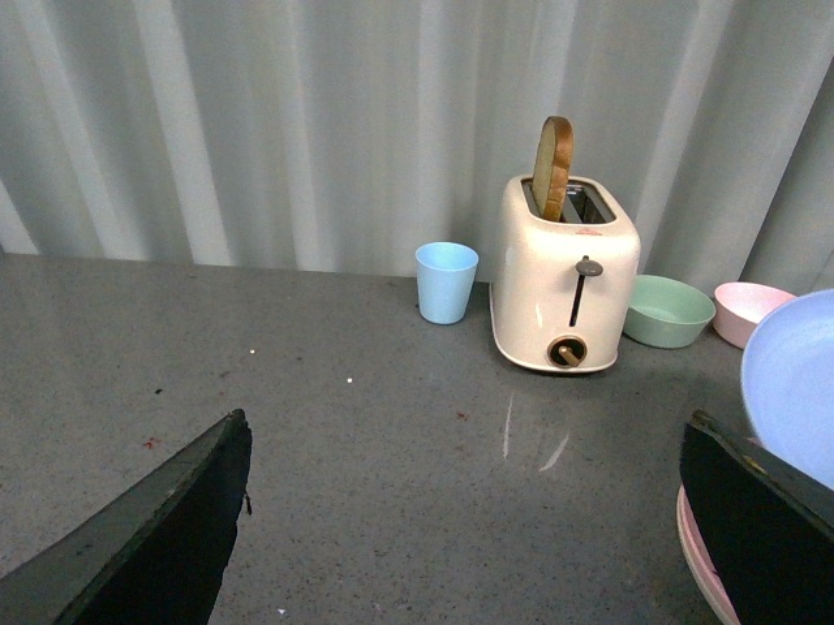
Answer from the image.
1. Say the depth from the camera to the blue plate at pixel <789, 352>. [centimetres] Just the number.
33.9
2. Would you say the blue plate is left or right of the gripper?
right
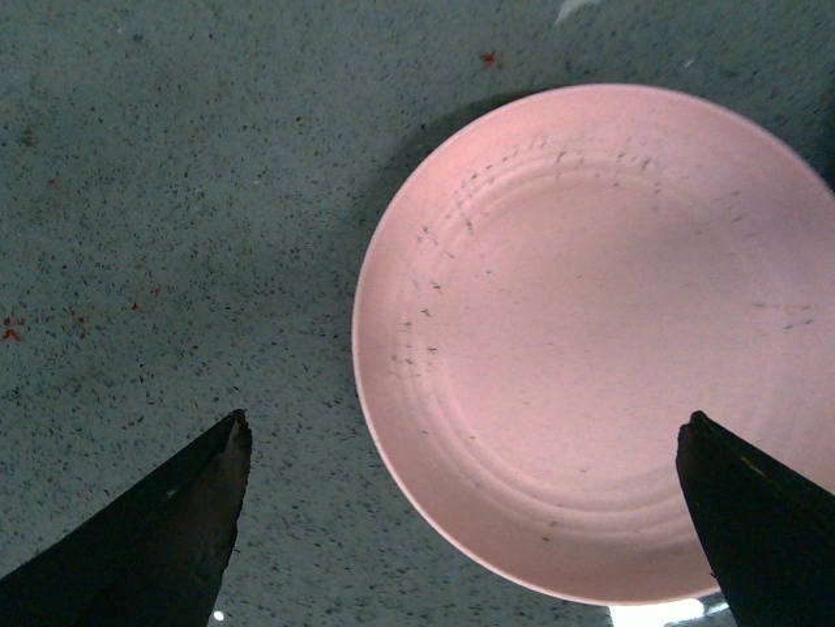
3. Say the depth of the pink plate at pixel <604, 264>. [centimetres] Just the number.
25.3
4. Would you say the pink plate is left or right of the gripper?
right
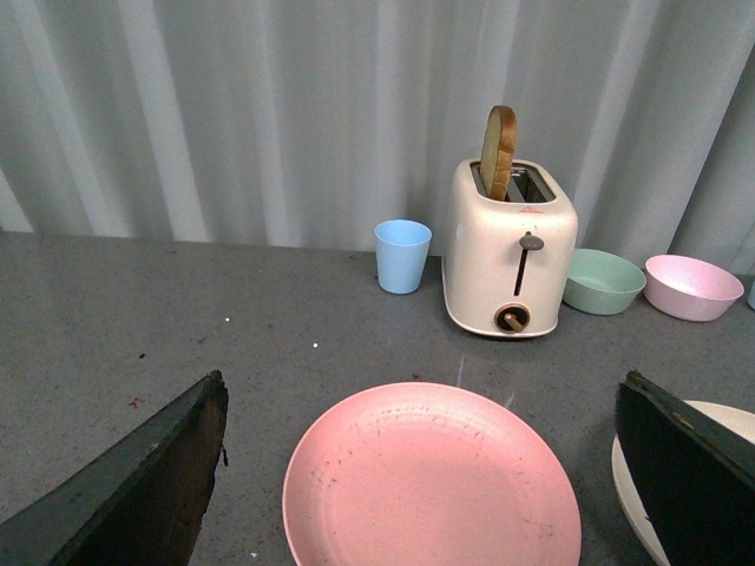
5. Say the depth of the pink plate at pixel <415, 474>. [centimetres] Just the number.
40.5
